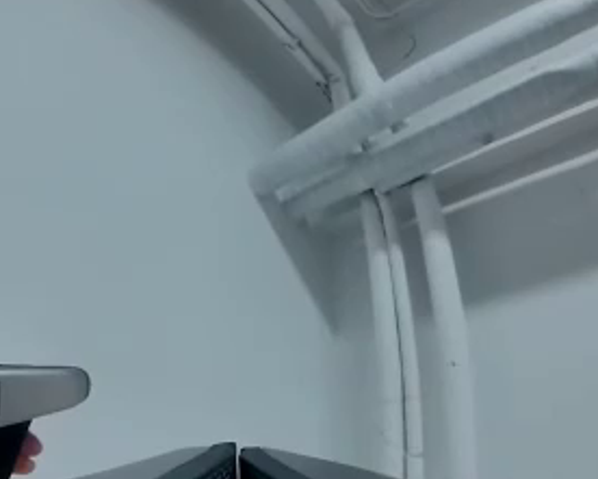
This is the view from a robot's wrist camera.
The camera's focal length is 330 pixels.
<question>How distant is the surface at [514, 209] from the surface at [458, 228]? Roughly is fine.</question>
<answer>Approximately 0.22m</answer>
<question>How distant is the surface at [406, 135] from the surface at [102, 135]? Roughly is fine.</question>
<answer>Approximately 0.93m</answer>
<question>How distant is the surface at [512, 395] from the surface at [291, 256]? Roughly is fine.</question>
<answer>Approximately 0.89m</answer>
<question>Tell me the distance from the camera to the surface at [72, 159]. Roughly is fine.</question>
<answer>Approximately 0.66m</answer>
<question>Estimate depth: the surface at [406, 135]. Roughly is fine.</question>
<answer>Approximately 1.08m</answer>
